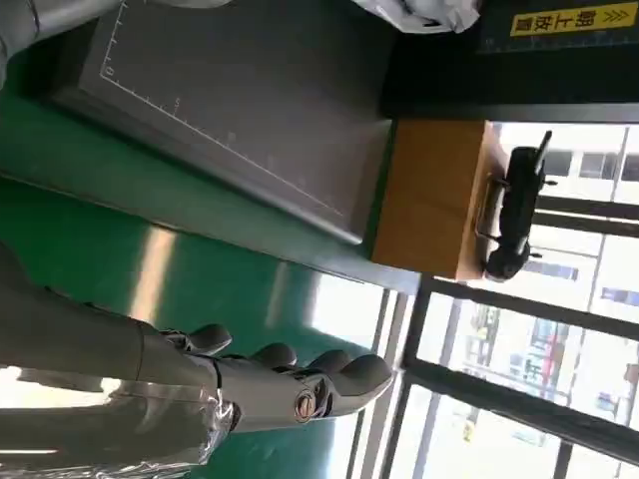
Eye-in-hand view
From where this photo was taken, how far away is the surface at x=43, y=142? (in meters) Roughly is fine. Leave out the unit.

0.21

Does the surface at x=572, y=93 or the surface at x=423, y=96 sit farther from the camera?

surface at x=423, y=96

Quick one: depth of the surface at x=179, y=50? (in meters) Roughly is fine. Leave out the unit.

0.24

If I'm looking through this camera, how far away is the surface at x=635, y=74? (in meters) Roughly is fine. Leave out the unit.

0.37

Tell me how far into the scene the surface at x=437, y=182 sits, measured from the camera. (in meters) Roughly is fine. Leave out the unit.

0.56

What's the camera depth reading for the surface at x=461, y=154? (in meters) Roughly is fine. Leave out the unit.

0.55

